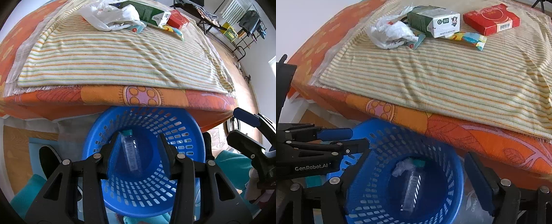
Q: What depth does the camera see the spot at pixel x=309, y=153 at, in centimetres?
A: 11.2
Q: What depth does the camera see the crumpled white plastic bag @ x=391, y=33 at, in centimetres?
A: 24.2
Q: What depth does the camera see the orange bedspread @ x=502, y=143 at, in centimetres?
A: 16.2
Q: What depth does the camera see the striped cloth @ x=453, y=79 at, in centimetres?
A: 21.9
Q: What depth does the camera see the spot at pixel x=344, y=12 at, in centimetres?
A: 68.4
Q: What depth does the camera see the red box @ x=491, y=19 at, in centimetres?
A: 24.9
Q: Taking depth into account, what's the distance between the orange bedspread @ x=502, y=143 and the striped cloth @ x=453, y=79, in centimetres?
A: 11.8
Q: What's the depth to the spot at pixel x=405, y=84, in centimetres?
A: 23.4
